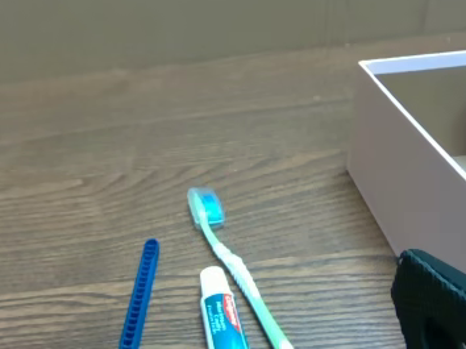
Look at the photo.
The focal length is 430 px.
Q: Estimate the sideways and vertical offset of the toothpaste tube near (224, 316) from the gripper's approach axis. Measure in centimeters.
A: In the gripper's own frame, pointing the fingers straight at the toothpaste tube near (224, 316) calls for a shift of 2 cm right and 14 cm down.
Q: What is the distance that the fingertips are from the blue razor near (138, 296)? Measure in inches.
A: The Euclidean distance from the gripper fingertips to the blue razor near (138, 296) is 8 in.
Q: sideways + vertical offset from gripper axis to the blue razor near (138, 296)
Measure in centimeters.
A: In the gripper's own frame, pointing the fingers straight at the blue razor near (138, 296) calls for a shift of 3 cm left and 16 cm down.
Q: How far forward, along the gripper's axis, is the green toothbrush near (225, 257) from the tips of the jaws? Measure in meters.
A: Ignoring sideways offset, the green toothbrush near (225, 257) is ahead of the fingertips along the gripper's pointing direction by 0.15 m.
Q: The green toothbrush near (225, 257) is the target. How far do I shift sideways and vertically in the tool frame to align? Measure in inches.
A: In the tool frame, pointing the fingers straight at the green toothbrush near (225, 257) calls for a shift of 1 in right and 6 in down.
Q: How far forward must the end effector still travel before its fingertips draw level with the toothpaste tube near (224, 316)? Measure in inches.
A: Depth-wise, along the approach, the toothpaste tube near (224, 316) lies in front of the fingers by 4 in.
